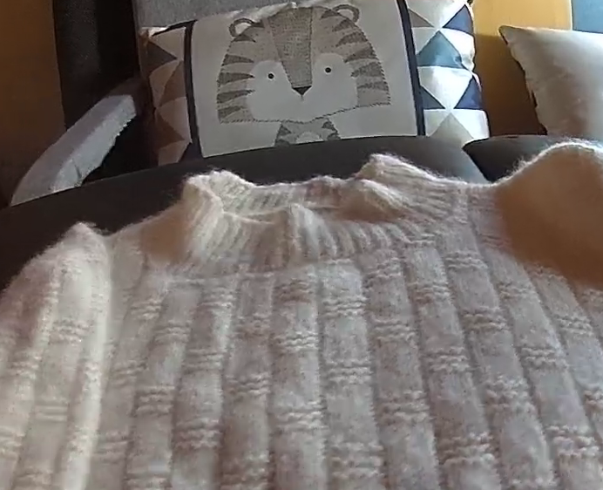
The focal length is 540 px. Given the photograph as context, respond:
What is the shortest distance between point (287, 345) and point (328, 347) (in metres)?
0.014

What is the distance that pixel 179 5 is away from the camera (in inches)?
32.72

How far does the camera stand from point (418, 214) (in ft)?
0.786

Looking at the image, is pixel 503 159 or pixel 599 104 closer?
pixel 503 159

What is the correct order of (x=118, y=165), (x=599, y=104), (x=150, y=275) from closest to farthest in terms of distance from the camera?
(x=150, y=275) → (x=599, y=104) → (x=118, y=165)

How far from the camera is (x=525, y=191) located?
0.758 feet

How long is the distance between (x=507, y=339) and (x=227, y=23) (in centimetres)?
72.3

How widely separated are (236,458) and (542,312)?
0.400 ft

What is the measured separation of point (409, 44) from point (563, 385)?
0.664 m

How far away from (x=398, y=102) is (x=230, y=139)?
23.6 centimetres

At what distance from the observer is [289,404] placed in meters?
0.159

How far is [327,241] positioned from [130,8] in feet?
2.804

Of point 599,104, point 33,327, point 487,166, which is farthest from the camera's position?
point 599,104

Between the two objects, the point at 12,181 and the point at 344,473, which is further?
the point at 12,181

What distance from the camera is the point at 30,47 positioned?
1086mm

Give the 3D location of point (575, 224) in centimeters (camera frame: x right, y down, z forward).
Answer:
(11.6, -1.5, 21.2)

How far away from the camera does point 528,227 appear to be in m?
0.223

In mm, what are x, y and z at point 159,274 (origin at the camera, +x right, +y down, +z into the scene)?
(-62, 11, 229)

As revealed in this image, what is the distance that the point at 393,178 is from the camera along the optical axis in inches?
10.18

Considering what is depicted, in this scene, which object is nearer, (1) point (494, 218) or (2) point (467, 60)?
(1) point (494, 218)

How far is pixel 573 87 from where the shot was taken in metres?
0.701

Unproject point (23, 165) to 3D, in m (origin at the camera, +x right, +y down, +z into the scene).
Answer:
(-0.689, -0.246, 1.225)

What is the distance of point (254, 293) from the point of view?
0.689 ft
